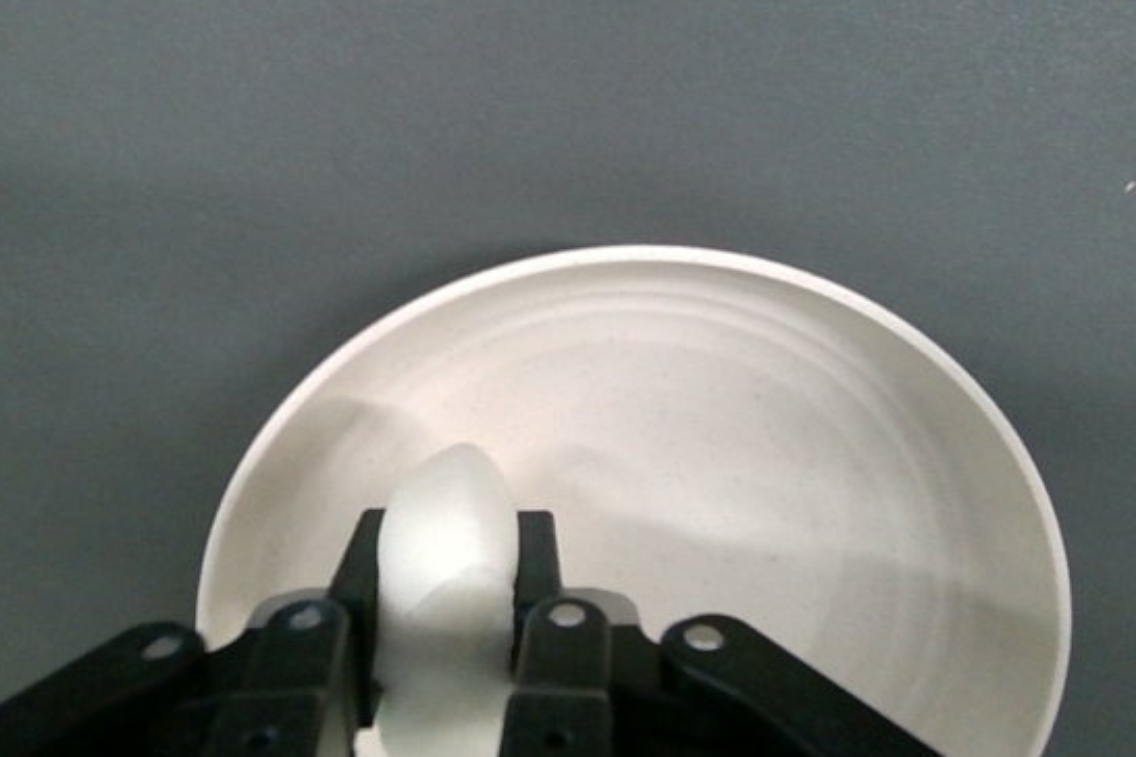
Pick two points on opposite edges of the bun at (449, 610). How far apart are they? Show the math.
True size ≈ 2.2 cm
Edge pixels: (377, 608), (512, 613)
Size in the image = √((512 − 377)² + (613 − 608)²) = 135 px
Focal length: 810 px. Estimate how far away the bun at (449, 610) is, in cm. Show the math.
Depth = focal length × true size ÷ size in the image = 810 × 2.2 ÷ 135 = 13.2 cm
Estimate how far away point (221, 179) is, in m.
0.188
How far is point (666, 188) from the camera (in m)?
0.186
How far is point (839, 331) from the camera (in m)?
0.186
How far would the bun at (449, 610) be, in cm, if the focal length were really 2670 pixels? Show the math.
Depth = focal length × true size ÷ size in the image = 2670 × 2.2 ÷ 135 = 43.5 cm
